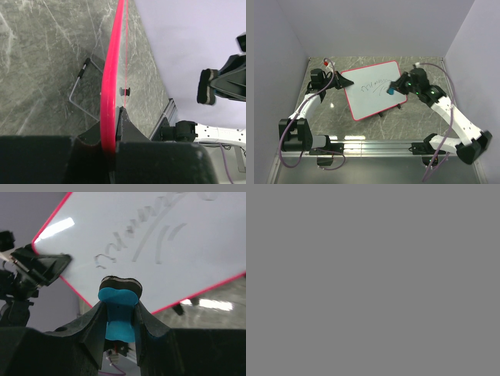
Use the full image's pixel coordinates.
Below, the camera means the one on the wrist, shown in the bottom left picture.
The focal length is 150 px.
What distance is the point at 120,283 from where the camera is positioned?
0.412ft

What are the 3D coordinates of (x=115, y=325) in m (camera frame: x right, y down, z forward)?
(-0.009, 0.038, 0.137)

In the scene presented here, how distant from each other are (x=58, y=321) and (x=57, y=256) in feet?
1.768

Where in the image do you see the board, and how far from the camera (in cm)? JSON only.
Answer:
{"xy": [184, 264], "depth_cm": 29.2}

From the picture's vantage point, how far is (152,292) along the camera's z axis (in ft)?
1.087

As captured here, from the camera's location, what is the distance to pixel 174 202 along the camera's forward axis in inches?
9.06

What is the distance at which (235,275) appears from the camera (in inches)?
10.48

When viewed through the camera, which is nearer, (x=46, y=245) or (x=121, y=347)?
(x=46, y=245)

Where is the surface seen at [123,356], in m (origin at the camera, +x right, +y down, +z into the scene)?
(-0.010, 0.273, 0.564)

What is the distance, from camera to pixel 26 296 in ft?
1.226

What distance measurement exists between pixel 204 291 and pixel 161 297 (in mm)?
86

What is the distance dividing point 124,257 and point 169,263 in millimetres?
90

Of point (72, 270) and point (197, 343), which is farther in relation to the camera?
point (72, 270)

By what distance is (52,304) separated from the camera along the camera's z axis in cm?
73.6

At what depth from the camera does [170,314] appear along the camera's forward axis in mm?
414

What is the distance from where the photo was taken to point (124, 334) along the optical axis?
0.472 ft

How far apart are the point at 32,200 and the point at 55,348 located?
2.705 ft

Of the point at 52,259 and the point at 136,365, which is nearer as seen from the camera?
the point at 52,259
